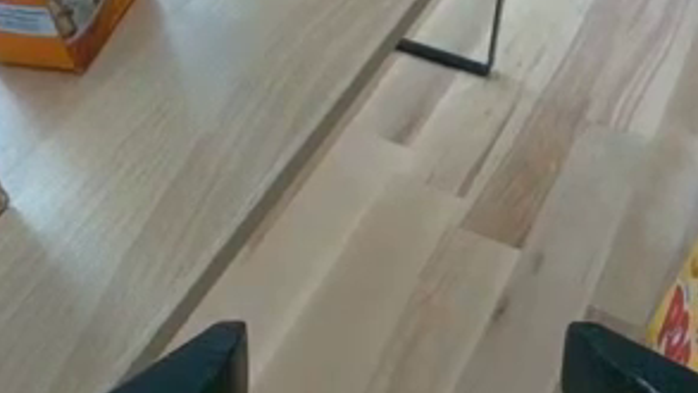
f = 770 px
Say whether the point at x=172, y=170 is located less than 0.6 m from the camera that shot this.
yes
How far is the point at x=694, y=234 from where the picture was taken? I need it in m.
0.442
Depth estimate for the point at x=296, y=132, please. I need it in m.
0.293
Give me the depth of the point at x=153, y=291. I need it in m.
0.248
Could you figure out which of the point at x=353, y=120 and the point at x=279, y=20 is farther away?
point at x=353, y=120
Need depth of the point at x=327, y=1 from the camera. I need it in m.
0.346
